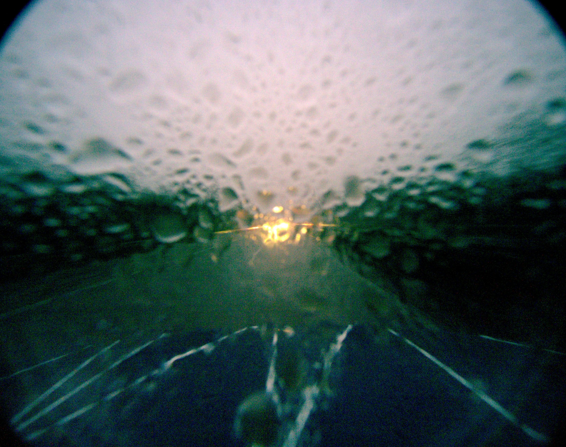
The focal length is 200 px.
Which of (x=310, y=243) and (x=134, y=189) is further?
(x=134, y=189)

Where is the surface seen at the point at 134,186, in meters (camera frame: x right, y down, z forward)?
(-44.73, -11.73, 59.29)

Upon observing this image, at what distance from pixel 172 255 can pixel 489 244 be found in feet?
44.1

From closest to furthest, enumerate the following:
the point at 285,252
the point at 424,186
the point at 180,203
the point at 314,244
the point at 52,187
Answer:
the point at 285,252 → the point at 314,244 → the point at 52,187 → the point at 424,186 → the point at 180,203

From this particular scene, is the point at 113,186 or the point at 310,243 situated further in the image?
the point at 113,186

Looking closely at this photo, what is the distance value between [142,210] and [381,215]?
2637 inches

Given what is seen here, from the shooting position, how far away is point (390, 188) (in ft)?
214

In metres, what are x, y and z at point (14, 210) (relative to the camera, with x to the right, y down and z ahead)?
(-32.55, -1.90, 23.97)

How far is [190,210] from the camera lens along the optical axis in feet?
185

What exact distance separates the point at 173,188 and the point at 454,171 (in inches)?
2822

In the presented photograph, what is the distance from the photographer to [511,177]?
30.6 metres

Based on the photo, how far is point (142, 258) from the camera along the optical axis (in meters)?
11.2

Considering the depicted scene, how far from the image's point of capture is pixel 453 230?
22388mm

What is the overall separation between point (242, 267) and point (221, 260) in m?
2.35

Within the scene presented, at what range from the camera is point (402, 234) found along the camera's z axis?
686cm

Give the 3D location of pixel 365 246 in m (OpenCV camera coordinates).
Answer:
(4.31, 1.12, 10.51)

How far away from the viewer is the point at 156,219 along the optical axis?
47.0m

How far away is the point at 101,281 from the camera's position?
6.57 m

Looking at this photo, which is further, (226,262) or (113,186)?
(113,186)

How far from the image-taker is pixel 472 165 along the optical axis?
3829 cm

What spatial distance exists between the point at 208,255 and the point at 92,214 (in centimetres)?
4393

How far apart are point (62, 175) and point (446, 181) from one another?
68.1 metres

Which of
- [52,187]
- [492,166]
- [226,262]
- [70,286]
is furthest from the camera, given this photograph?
[492,166]
